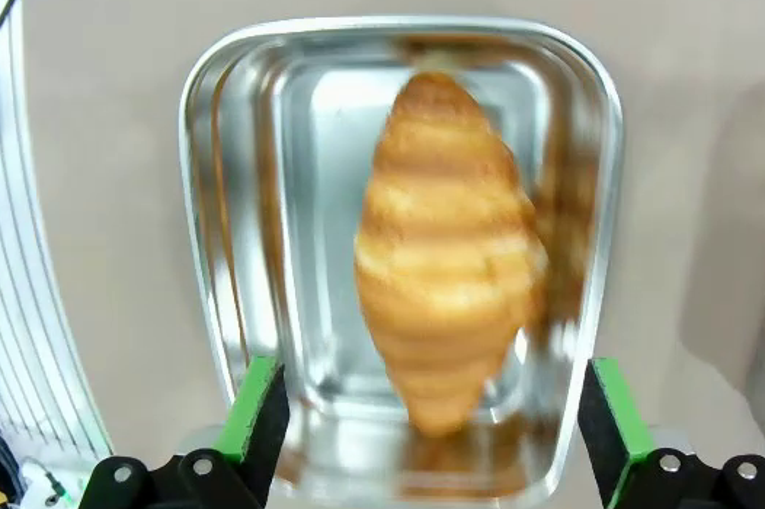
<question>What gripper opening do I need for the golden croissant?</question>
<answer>6.2 cm</answer>
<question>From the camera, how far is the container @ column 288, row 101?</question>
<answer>18.8 cm</answer>
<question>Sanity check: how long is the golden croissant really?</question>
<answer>11.2 cm</answer>
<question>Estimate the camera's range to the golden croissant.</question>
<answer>16.3 cm</answer>
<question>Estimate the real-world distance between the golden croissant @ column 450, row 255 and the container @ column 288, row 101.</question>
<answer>8.5 cm</answer>
